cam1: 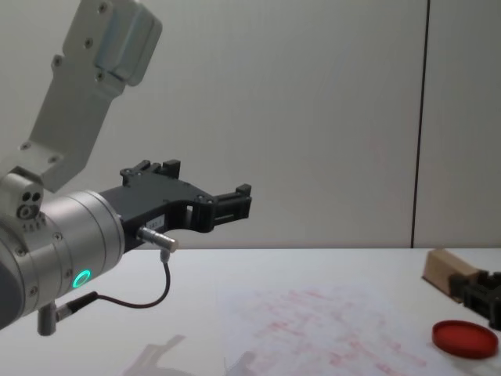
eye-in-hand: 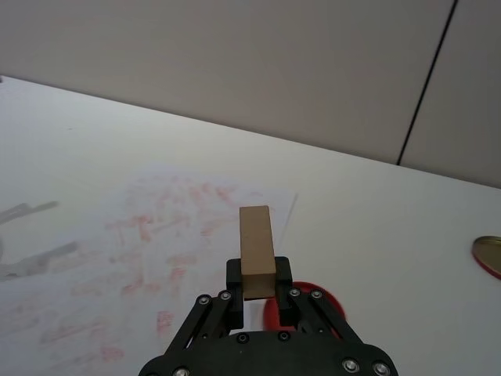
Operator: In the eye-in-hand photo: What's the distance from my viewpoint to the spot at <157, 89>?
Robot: 58.7 centimetres
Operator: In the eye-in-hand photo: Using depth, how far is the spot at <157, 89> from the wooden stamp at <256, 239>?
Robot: 50.5 centimetres
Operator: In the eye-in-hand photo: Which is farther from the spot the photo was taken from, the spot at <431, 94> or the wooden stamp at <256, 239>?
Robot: the spot at <431, 94>
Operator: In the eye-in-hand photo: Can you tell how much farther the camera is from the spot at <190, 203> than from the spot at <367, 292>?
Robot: 8.5 centimetres
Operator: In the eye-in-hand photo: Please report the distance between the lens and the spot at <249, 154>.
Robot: 46.9 centimetres
